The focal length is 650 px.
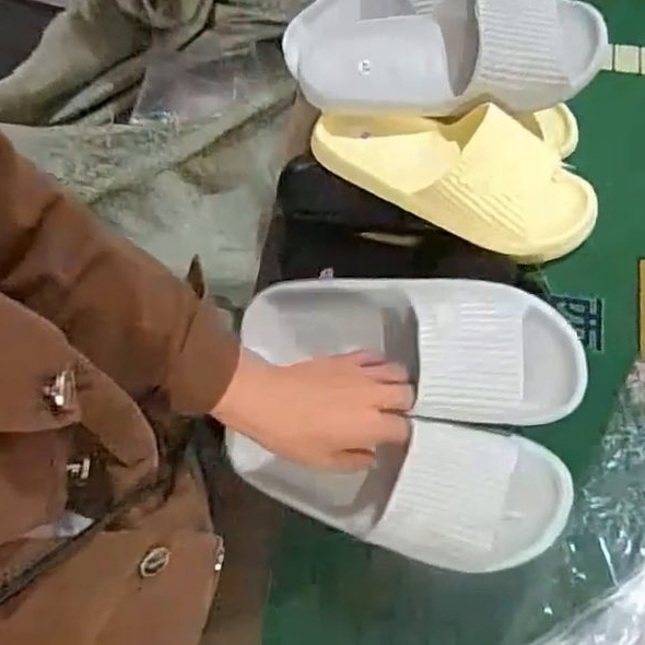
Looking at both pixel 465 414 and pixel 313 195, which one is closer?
pixel 465 414

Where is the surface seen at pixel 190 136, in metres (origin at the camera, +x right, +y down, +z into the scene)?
(-0.158, -0.232, 0.810)

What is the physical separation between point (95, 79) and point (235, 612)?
81.7cm

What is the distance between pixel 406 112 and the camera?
0.58 metres

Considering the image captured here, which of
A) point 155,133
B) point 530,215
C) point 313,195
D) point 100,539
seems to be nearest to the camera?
point 100,539

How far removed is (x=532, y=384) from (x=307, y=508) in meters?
0.21

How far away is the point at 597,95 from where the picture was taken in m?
0.74

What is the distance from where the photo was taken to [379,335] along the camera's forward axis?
557 millimetres

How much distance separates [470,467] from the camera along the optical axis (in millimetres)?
541

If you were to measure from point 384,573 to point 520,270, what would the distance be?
1.063 feet

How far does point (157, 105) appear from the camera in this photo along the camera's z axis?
40.59 inches

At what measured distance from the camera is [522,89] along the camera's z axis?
556 millimetres

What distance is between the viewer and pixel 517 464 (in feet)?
1.74

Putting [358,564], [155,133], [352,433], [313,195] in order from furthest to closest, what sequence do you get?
[155,133], [313,195], [358,564], [352,433]

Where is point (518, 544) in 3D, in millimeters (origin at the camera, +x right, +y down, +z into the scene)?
(161, 178, 525)

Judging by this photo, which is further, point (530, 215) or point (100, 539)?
point (530, 215)

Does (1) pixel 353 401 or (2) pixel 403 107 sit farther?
(2) pixel 403 107

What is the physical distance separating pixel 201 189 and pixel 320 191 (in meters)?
0.26

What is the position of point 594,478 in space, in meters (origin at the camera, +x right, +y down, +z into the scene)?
(0.255, 0.144, 0.595)

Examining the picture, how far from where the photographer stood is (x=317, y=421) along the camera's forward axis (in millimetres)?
462

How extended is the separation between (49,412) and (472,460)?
0.36m

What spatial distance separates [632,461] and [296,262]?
0.39 m

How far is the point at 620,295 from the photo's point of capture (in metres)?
0.69
